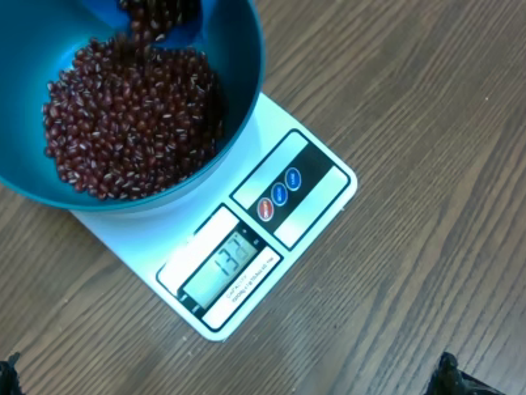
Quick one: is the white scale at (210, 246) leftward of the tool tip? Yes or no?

Yes

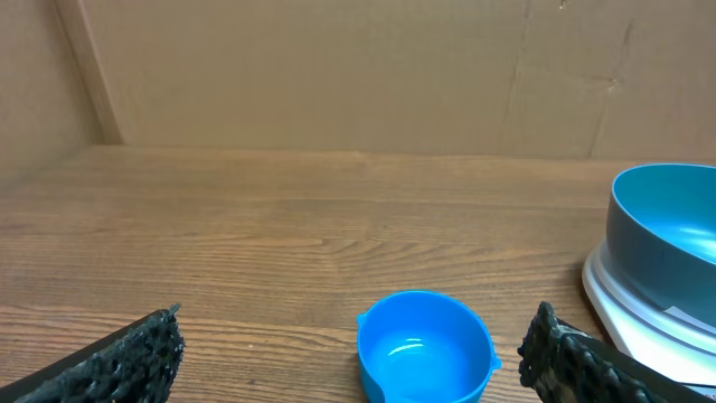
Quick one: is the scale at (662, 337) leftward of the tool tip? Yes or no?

No

